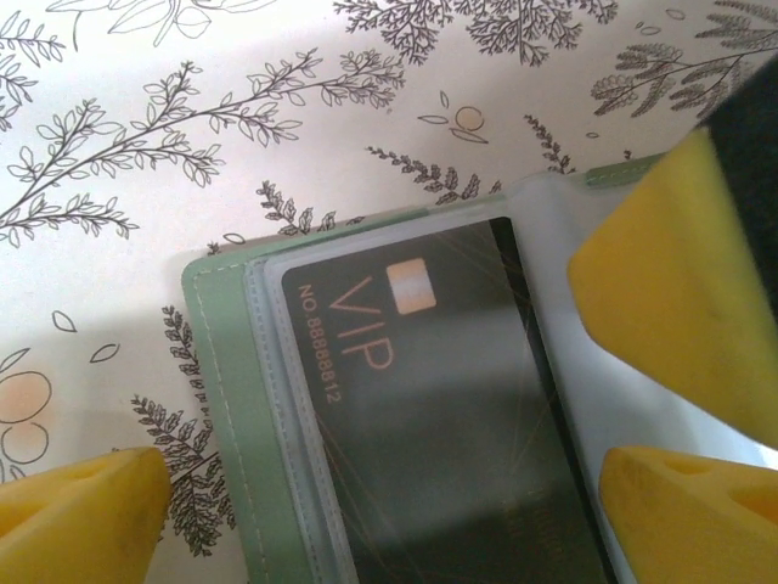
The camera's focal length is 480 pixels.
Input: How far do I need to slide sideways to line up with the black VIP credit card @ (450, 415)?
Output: Right: 0.4 inches.
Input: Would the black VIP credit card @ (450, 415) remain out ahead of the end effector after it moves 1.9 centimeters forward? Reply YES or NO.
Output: NO.
